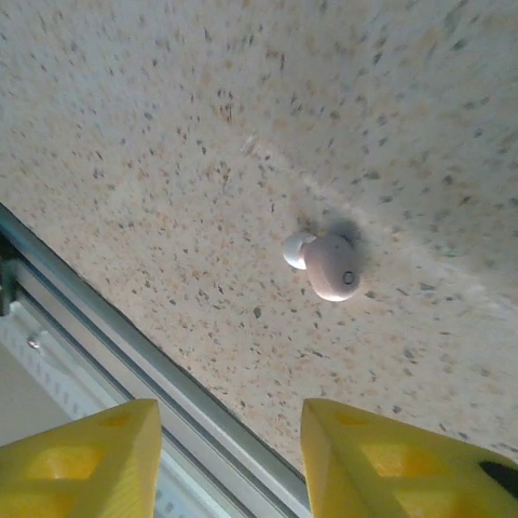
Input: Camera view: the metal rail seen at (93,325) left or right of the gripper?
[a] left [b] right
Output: a
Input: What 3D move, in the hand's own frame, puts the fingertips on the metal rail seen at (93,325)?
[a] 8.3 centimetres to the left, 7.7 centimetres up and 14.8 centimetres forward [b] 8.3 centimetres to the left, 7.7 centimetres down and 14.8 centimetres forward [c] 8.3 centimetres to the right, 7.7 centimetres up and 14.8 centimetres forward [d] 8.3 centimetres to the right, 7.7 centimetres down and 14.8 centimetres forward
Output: b
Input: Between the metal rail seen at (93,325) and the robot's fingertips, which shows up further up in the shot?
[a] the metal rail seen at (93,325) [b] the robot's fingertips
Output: a
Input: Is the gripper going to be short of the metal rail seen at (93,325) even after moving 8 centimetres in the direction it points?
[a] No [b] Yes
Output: b
